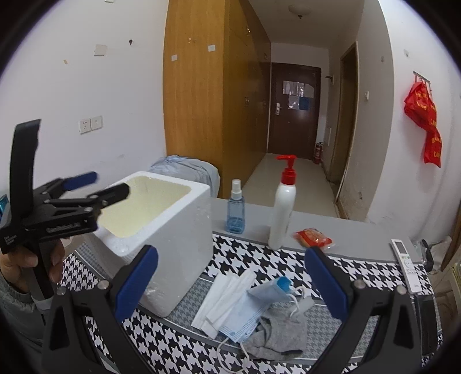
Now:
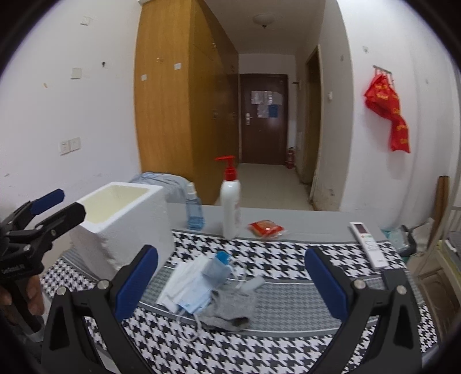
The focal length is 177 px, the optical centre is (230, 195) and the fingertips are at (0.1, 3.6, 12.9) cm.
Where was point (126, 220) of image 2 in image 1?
[163, 233]
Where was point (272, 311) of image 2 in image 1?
[319, 337]
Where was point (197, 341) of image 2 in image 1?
[240, 371]
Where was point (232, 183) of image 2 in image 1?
[290, 187]
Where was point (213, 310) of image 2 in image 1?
[263, 339]
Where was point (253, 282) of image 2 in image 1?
[303, 305]
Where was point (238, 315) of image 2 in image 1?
[292, 347]
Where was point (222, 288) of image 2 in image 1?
[271, 313]
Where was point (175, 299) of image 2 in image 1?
[217, 324]
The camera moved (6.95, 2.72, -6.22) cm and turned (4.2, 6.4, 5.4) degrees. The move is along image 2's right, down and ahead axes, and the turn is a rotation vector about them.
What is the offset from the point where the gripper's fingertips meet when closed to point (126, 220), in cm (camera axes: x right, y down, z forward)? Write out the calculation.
In image 1: (163, 233)
Lens distortion: noticeable, but triangulation still works here
Without the rotation = (163, 233) rotated by (-4.2, -6.4, -5.4) degrees = (143, 257)
Parallax in y = 257 - 220 = 37 px
Pixels from centre = 257 - 195 = 62 px
Depth = (focal length · move down - pixels from centre · move ahead) / parallax = (177 · 2.72 - 62 · (-6.22)) / 37 = (481.44 - (-385.64)) / 37 = 867.08 / 37 = 23.4 cm
Right of the camera ≈ -15.8 cm
Down from the camera ≈ 3.8 cm
Offset = (right, down, depth) - fingertips = (-15.8, 3.8, 23.4) - (0.1, 3.6, 12.9) = (-15.9, 0.2, 10.5) cm
Between the fingers? no
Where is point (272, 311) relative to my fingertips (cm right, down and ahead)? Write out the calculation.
In image 1: (319, 337)
Lens distortion: too large to triangulate
Depth ≈ 24.3 cm
Right of the camera ≈ 7.0 cm
Down from the camera ≈ 19.2 cm
Offset = (right, down, depth) - fingertips = (7.0, 19.2, 24.3) - (0.1, 3.6, 12.9) = (6.9, 15.6, 11.4) cm
Between the fingers? no
